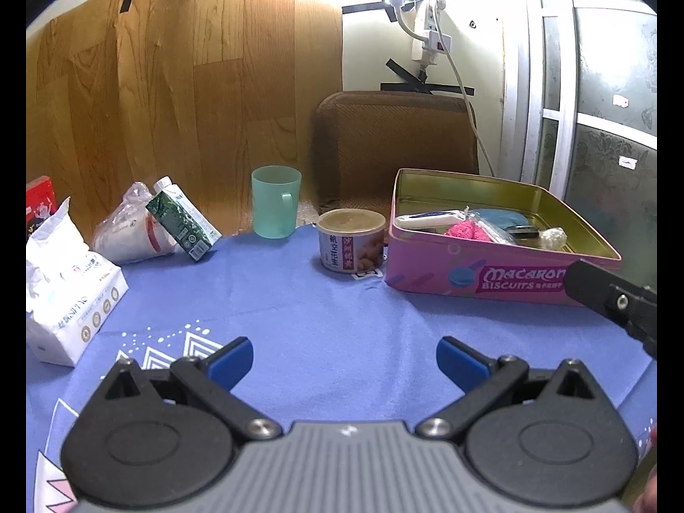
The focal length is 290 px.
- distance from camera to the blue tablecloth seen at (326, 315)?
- 28.3cm
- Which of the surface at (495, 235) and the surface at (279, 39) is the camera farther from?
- the surface at (279, 39)
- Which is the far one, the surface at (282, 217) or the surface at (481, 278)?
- the surface at (282, 217)
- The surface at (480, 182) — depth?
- 51.6cm
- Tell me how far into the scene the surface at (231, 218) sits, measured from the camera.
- 51.0cm
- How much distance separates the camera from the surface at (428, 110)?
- 50.3cm
